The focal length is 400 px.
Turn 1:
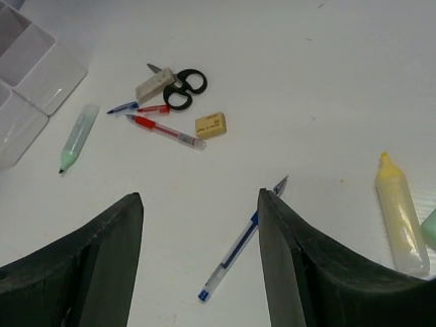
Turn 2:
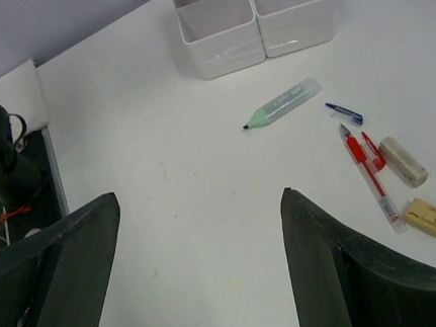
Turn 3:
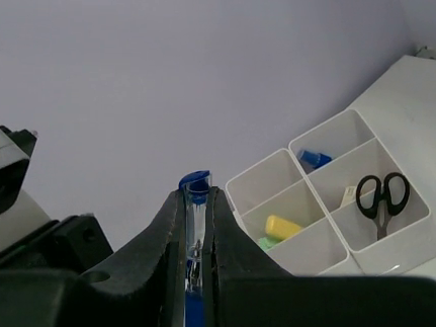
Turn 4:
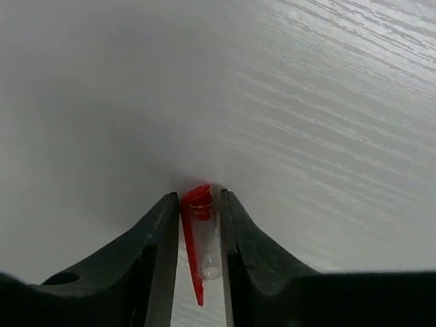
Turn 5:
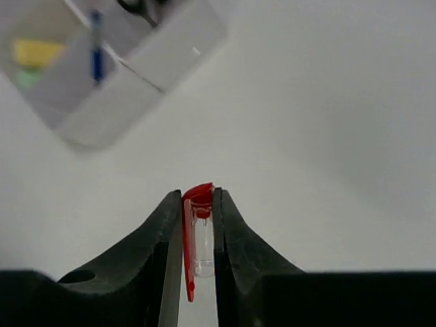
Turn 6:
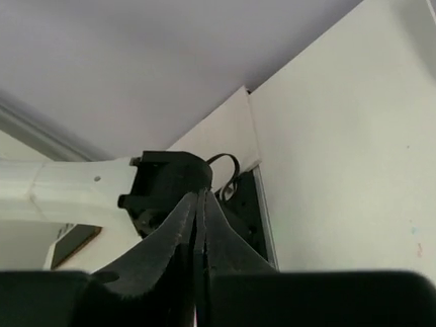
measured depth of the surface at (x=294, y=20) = 57.0 centimetres
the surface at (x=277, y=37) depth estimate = 58.6 centimetres
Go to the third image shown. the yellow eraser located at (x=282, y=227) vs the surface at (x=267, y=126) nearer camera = The yellow eraser located at (x=282, y=227)
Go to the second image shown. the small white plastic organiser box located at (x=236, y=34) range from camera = 48.4 centimetres
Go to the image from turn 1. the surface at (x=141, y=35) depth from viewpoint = 58.4 centimetres
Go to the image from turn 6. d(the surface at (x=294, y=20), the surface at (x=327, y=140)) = 22.2 centimetres
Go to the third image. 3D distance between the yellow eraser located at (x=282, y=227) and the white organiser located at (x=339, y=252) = 7.1 centimetres
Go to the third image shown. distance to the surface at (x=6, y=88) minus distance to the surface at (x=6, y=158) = 33.6 centimetres
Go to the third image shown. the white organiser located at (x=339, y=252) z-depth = 46.4 centimetres
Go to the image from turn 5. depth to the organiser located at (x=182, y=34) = 35.4 centimetres
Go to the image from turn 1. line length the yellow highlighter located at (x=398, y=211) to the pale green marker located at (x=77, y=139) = 39.5 centimetres
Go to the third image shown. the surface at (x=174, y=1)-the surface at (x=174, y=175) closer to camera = The surface at (x=174, y=1)
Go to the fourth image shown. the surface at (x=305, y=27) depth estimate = 13.2 centimetres
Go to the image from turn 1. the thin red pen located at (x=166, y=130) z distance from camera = 47.4 centimetres
